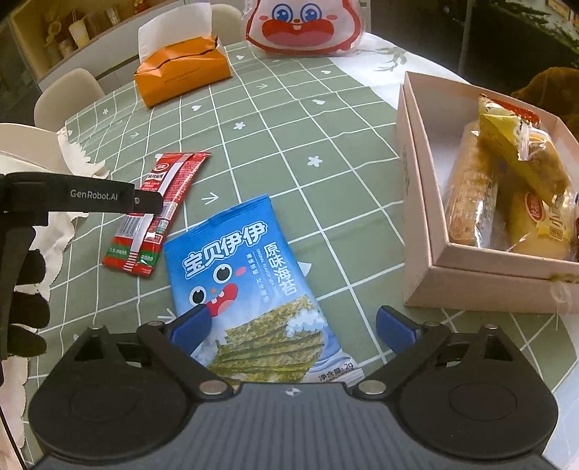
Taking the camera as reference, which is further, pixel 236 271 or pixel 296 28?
pixel 296 28

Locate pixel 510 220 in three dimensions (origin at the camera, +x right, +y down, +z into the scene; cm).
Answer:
(17.2, -1.8, 16.0)

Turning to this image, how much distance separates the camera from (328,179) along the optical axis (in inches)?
8.78

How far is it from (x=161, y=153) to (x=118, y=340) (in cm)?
27.2

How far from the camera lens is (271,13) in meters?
0.33

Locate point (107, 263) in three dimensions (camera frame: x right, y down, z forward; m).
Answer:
(-0.166, 0.018, 0.205)

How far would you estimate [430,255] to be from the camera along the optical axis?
0.12 m

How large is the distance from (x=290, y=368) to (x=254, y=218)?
0.346 feet

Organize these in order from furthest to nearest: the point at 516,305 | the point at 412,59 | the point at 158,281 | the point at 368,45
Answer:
the point at 368,45
the point at 412,59
the point at 158,281
the point at 516,305

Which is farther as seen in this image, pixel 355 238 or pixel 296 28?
pixel 296 28

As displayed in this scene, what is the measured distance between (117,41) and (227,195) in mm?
1225

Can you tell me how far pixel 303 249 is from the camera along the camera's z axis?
0.621ft

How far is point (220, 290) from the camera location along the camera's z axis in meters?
0.16

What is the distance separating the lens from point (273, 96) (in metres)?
0.32

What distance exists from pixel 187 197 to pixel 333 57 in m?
0.35

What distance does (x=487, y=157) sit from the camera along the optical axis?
15.9 cm

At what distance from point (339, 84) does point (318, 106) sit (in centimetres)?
7.0

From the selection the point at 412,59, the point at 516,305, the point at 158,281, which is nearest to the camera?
the point at 516,305

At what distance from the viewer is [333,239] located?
19.0cm

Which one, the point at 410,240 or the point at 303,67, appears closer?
the point at 410,240

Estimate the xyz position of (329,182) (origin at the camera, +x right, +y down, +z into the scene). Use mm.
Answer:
(32, -51, 221)

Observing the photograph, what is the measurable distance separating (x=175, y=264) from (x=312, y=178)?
13.1 cm

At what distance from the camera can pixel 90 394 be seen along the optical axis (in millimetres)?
42
